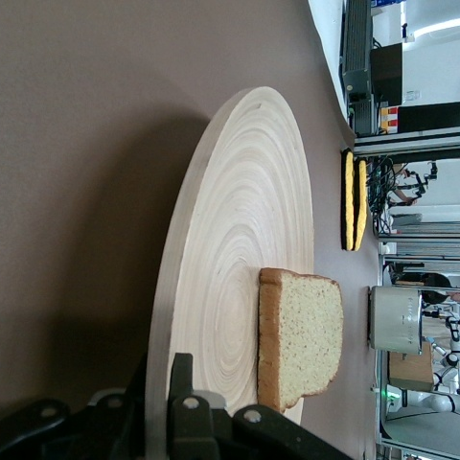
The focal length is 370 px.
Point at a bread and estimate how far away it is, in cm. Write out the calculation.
Position in the image: (305, 335)
Edge pixels: (299, 400), (301, 274)
Size in the image = √((301 − 299)² + (400 − 274)²) = 126 px
Physical size ≈ 10.4 cm
Depth = focal length × physical size / size in the image = 370 × 10.4 / 126 = 30.5 cm
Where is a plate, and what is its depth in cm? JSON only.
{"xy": [233, 230], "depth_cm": 24.1}
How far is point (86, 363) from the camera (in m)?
0.155
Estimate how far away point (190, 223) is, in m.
0.135
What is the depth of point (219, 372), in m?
0.237
